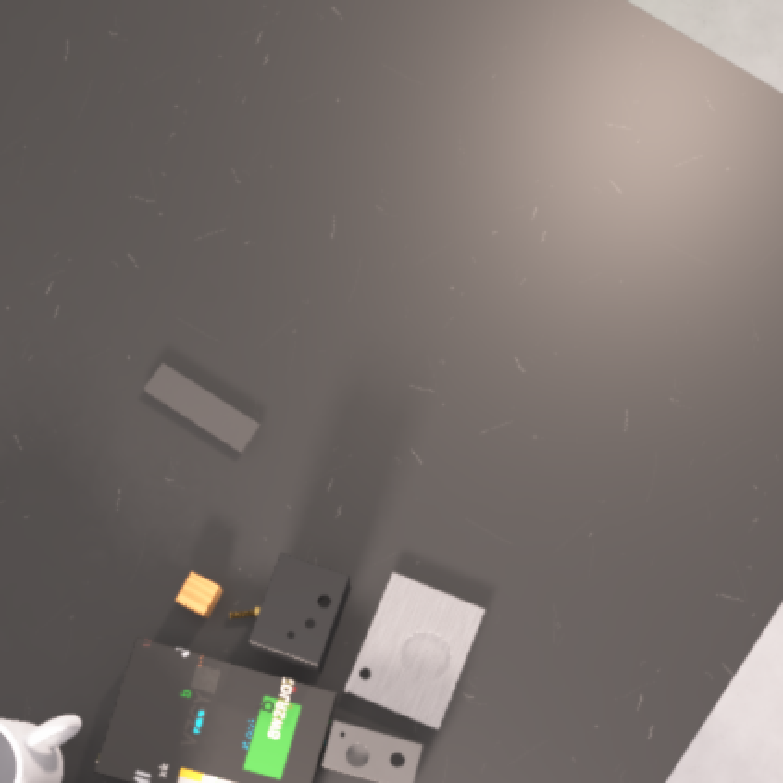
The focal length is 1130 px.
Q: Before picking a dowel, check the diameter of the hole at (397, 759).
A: 1.2 centimeters
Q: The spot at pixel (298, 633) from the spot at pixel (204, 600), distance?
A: 9.8 centimeters
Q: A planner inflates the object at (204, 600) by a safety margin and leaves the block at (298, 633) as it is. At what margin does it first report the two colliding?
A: 4.4 centimeters
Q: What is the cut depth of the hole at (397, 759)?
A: 1.7 centimeters
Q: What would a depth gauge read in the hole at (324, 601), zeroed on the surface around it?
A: 1.6 centimeters
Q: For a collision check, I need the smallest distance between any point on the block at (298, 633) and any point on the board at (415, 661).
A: 2.3 centimeters
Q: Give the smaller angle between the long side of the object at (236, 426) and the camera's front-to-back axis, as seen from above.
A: 61 deg
